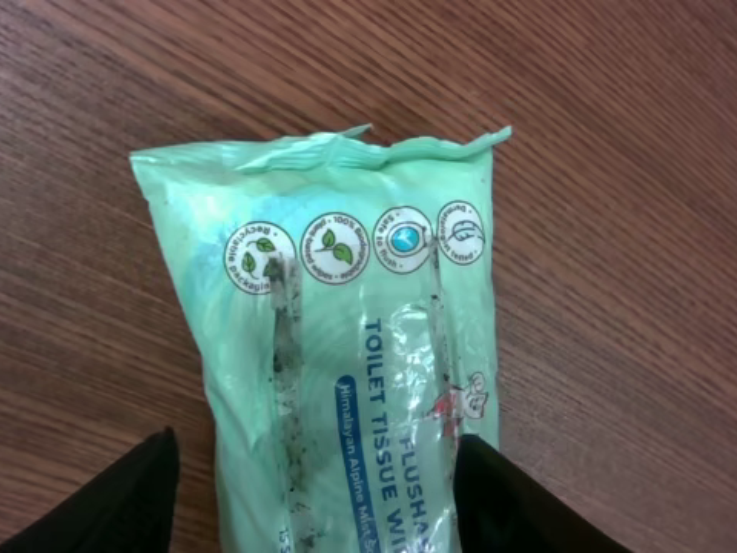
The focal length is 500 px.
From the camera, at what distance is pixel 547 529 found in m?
0.064

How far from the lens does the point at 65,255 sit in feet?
0.348

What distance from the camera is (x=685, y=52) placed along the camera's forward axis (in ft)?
0.559

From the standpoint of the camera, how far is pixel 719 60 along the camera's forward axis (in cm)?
17.6

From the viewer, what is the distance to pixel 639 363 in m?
0.176

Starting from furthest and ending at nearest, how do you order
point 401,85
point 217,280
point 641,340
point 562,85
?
1. point 641,340
2. point 562,85
3. point 401,85
4. point 217,280

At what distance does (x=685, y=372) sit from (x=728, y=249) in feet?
0.149

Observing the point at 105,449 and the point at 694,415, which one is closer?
the point at 105,449

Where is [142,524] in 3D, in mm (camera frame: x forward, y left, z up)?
(74, 35, -39)

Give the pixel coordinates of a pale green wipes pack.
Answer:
[335, 260]

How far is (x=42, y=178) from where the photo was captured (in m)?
0.103

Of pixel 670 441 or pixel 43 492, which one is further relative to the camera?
pixel 670 441

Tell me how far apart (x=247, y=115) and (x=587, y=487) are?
0.522 feet

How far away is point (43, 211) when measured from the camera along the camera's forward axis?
103mm

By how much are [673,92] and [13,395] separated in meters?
0.208

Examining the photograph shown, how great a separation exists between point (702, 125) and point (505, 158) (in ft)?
0.257

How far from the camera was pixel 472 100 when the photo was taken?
0.141 meters

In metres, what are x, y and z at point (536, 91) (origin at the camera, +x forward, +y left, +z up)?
(0.149, -0.048, 0.054)
